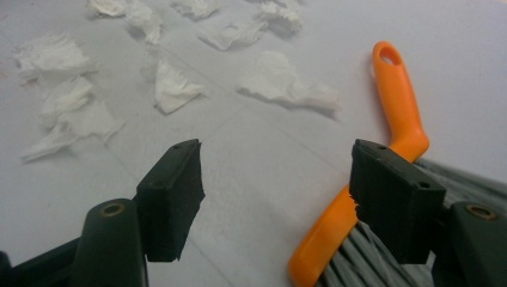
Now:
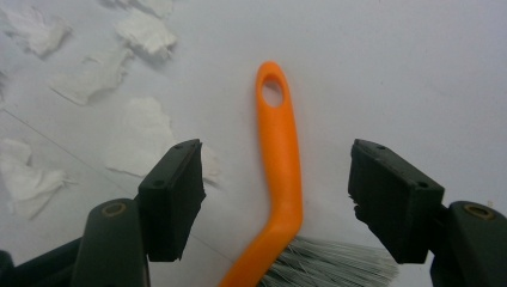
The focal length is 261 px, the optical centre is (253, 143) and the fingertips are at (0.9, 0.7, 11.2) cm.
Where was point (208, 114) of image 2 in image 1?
[328, 70]
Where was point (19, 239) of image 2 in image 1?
[153, 128]
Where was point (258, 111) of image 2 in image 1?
[376, 69]
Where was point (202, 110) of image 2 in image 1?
[323, 67]
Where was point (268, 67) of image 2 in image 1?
[383, 44]
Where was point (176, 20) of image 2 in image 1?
[302, 15]
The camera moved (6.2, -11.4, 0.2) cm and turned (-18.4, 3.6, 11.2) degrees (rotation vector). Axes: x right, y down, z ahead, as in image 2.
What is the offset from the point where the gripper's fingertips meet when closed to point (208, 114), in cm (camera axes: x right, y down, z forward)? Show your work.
In image 1: (328, 70)
Lens distortion: small
With the camera's turn undone = (328, 70) rotated by (18.4, -3.6, -11.2) degrees = (295, -45)
Parallax in y = -45 - 114 = -159 px
Pixels from centre = -45 - 143 = -188 px
Depth = (focal length · move down - pixels from centre · move ahead) / parallax = (261 · (-11.4) - (-188) · 0.2) / (-159) = (-2975.4 - (-37.6)) / (-159) = -2937.8 / (-159) = 18.5 cm
Right of the camera = (x - centre x) · depth / focal length = (208 - 253) · 18.5 / 261 = -3.2 cm
Down from the camera = (y - centre y) · depth / focal length = (114 - 143) · 18.5 / 261 = -2.1 cm
Offset = (right, down, depth) - fingertips = (-3.2, -2.1, 18.5) - (0.9, 0.7, 11.2) = (-4.1, -2.8, 7.3) cm
Between the fingers? no
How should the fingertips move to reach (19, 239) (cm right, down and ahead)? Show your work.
In image 1: (153, 128)
Lens distortion: small
With the camera's turn undone = (153, 128) rotated by (18.4, -3.6, -11.2) degrees = (117, 62)
Parallax in y = 62 - 239 = -177 px
Pixels from centre = 62 - 143 = -81 px
Depth = (focal length · move down - pixels from centre · move ahead) / parallax = (261 · (-11.4) - (-81) · 0.2) / (-177) = (-2975.4 - (-16.2)) / (-177) = -2959.2 / (-177) = 16.7 cm
Right of the camera = (x - centre x) · depth / focal length = (19 - 253) · 16.7 / 261 = -15.0 cm
Down from the camera = (y - centre y) · depth / focal length = (239 - 143) · 16.7 / 261 = 6.1 cm
Offset = (right, down, depth) - fingertips = (-15.0, 6.1, 16.7) - (0.9, 0.7, 11.2) = (-15.9, 5.4, 5.5) cm
Between the fingers? no
